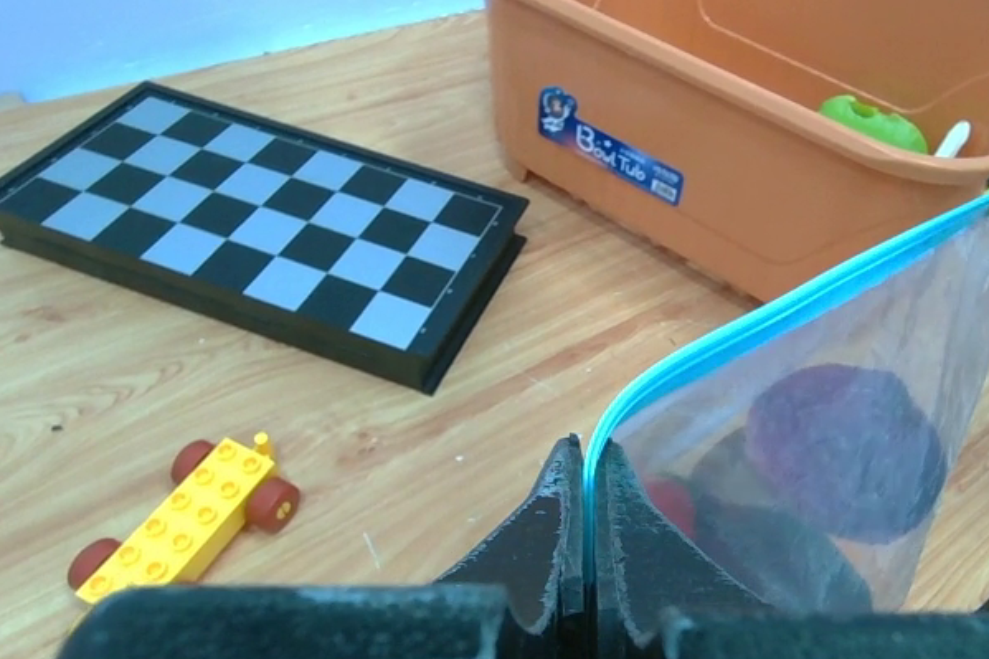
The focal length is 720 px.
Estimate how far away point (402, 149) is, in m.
0.583
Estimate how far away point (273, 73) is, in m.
0.628
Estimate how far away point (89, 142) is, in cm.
48.7
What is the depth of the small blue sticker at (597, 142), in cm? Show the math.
Physical span ≈ 11.7 cm
Endpoints: (540, 104), (679, 197)
Apparent span = √((679 − 540)² + (197 − 104)²) = 167 px
Depth = focal length × physical span / apparent span = 720 × 11.7 / 167 = 50.4 cm
